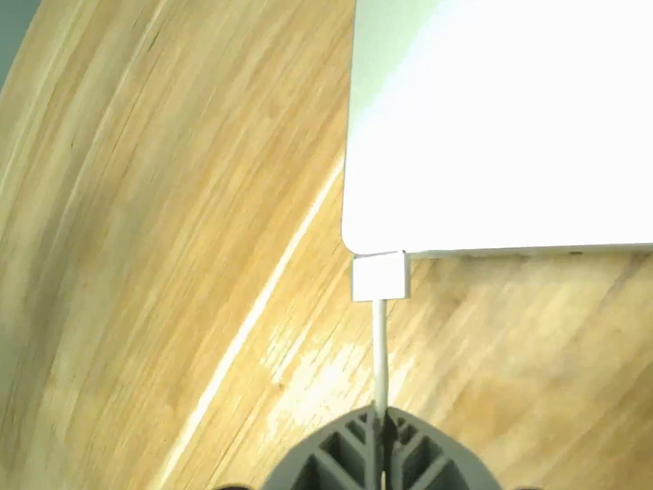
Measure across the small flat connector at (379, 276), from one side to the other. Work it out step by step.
Real size ≈ 1.3 cm
Opposite edges: (378, 254), (381, 300)
Apparent size = √((381 − 378)² + (300 − 254)²) = 46 px
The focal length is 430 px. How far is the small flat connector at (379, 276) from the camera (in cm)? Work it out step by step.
Distance from the camera = focal length × real size ÷ apparent size = 430 × 1.3 ÷ 46 = 12.2 cm
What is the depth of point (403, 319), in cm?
15.2
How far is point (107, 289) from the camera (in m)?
0.246
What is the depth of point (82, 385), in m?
0.253
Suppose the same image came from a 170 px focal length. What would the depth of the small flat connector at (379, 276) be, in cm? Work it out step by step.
Distance from the camera = focal length × real size ÷ apparent size = 170 × 1.3 ÷ 46 = 4.8 cm
